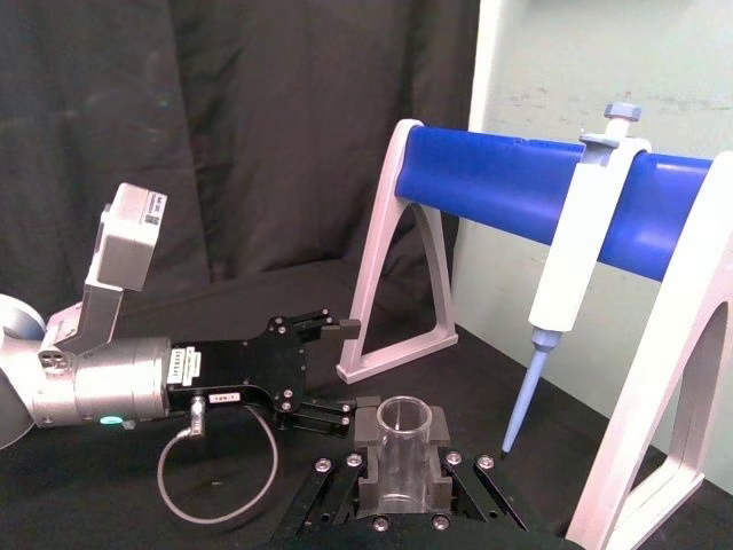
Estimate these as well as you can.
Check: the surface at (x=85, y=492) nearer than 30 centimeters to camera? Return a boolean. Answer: false
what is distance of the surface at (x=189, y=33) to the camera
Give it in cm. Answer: 61 centimeters
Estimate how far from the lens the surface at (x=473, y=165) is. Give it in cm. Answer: 37 centimeters
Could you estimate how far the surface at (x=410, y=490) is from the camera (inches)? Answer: 6 inches
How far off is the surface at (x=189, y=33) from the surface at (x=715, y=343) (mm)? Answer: 675 millimeters
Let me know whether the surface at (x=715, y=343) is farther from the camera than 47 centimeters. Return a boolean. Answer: false
